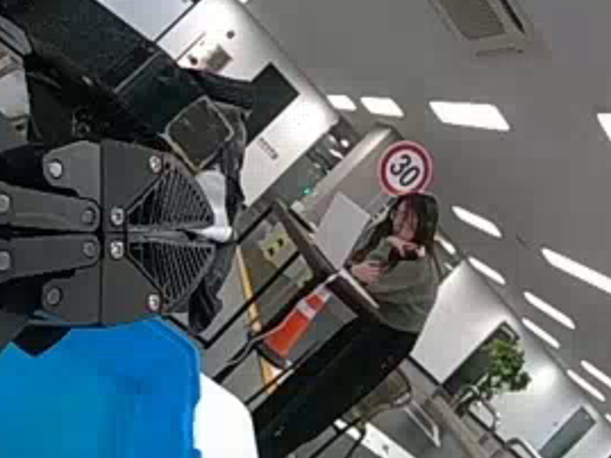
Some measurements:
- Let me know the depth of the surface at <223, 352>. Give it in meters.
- 3.37 m.
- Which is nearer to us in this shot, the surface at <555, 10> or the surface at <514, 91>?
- The surface at <555, 10>.
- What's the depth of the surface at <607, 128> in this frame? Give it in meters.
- 2.82 m.
